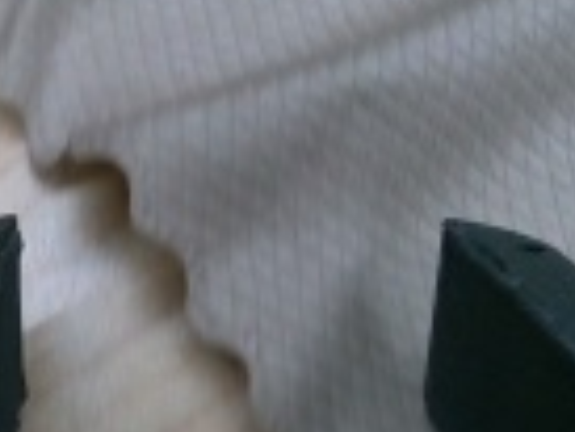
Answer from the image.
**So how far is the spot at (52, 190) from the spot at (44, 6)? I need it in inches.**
1.1

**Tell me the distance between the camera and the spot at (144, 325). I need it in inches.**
4.4

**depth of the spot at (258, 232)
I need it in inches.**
4.7

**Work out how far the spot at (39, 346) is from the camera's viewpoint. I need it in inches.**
4.3

